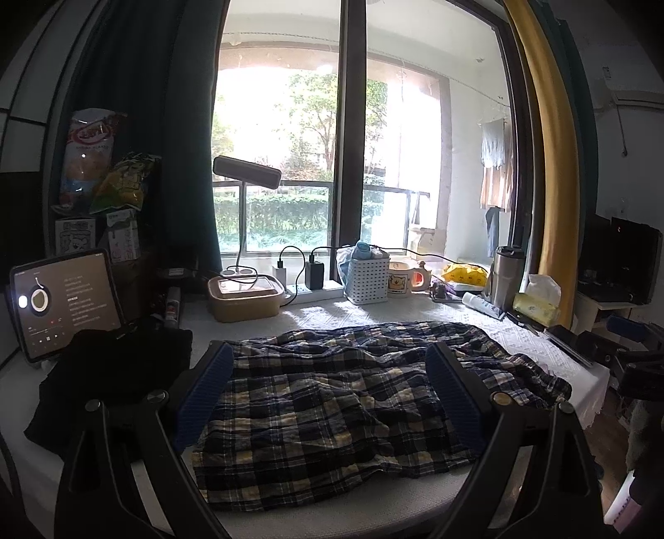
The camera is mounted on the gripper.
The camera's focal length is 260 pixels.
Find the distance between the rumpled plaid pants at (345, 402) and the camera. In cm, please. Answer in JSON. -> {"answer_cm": 23.9}
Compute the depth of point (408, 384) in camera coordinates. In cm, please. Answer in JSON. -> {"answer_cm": 26.4}
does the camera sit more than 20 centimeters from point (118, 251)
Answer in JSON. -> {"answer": true}
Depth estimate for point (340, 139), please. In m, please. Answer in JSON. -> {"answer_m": 0.649}
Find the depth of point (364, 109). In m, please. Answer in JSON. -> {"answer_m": 0.621}
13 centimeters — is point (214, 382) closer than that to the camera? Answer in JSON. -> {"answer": true}
